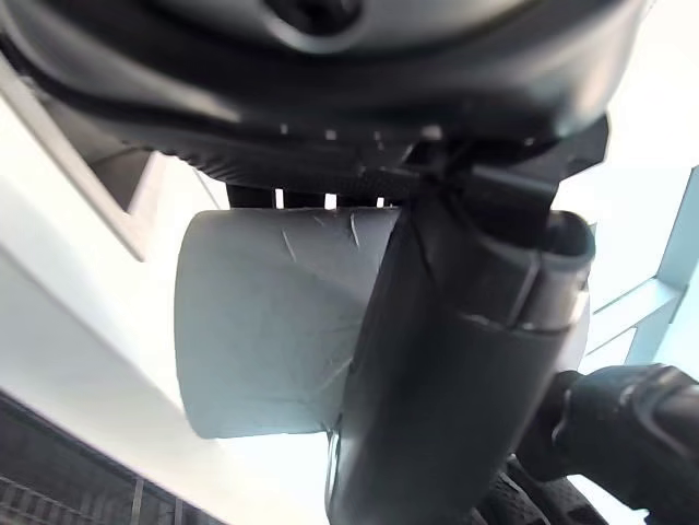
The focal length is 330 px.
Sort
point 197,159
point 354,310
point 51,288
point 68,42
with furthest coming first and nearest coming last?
point 51,288, point 354,310, point 197,159, point 68,42

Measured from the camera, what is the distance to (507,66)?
0.042m

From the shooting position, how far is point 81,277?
12.2cm

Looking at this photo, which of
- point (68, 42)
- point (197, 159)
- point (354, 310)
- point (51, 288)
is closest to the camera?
point (68, 42)

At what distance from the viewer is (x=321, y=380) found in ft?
0.273

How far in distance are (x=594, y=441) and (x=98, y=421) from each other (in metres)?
0.179

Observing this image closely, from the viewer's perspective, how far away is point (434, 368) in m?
0.055

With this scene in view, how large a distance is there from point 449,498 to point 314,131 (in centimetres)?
7.2

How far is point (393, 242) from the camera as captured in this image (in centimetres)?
6.2

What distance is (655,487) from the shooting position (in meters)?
0.093

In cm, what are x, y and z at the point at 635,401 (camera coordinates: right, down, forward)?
(6.2, 2.9, 7.5)

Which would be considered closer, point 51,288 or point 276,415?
point 276,415

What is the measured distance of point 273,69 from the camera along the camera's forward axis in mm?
43

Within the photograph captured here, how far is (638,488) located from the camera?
0.077m

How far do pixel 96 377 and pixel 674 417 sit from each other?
0.636ft

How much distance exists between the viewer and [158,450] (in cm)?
15.6

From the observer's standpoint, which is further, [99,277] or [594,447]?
[99,277]

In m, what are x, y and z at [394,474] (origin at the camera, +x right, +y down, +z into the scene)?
(0.006, 0.039, 0.065)

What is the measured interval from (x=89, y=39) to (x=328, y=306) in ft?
0.202

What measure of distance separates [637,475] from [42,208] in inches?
7.75

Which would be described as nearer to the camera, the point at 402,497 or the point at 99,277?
the point at 402,497

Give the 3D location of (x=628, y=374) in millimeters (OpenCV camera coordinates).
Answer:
(64, 24, 80)

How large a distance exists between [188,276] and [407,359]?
61mm
